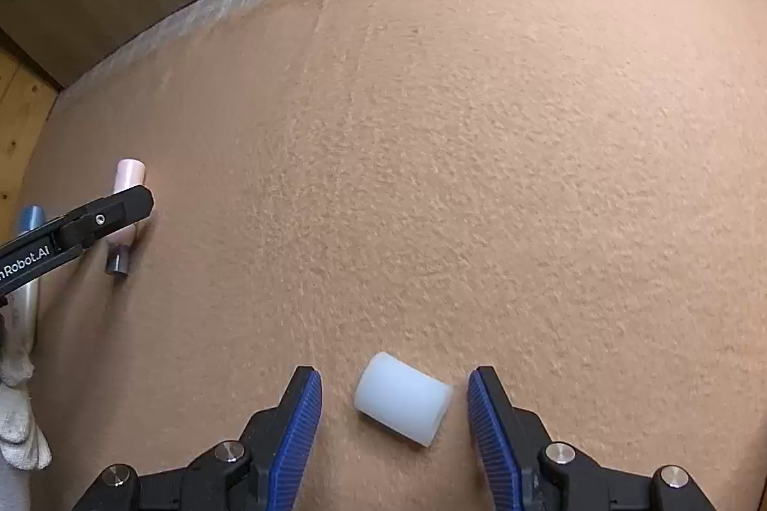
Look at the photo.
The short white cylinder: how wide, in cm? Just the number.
3.0
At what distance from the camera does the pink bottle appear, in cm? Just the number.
19.9
